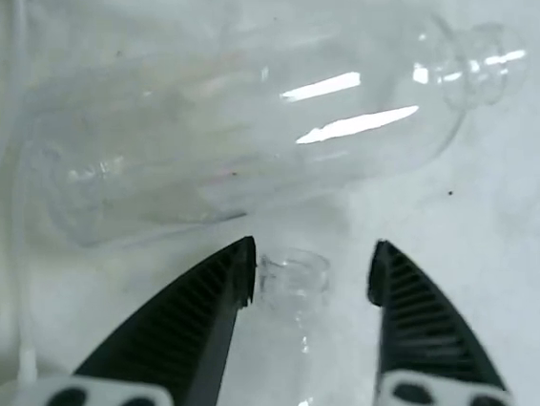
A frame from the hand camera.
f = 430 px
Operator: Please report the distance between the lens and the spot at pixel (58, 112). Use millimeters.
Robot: Somewhere near 132 mm.
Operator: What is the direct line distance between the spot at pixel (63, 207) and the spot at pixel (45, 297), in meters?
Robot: It comes to 0.028 m.
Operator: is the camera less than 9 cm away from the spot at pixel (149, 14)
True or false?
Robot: False
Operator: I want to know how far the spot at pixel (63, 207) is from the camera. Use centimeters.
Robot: About 13.4 cm from the camera.
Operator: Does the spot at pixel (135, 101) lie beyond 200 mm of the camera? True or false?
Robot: False
